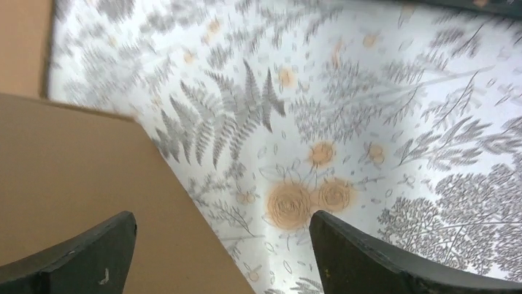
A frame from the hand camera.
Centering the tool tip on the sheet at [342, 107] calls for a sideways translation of 11 centimetres right.
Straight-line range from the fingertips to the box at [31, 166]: 13 centimetres.
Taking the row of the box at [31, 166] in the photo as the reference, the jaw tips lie below it.
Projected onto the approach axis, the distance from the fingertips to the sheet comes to 15 centimetres.
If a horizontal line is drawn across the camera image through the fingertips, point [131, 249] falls below it.
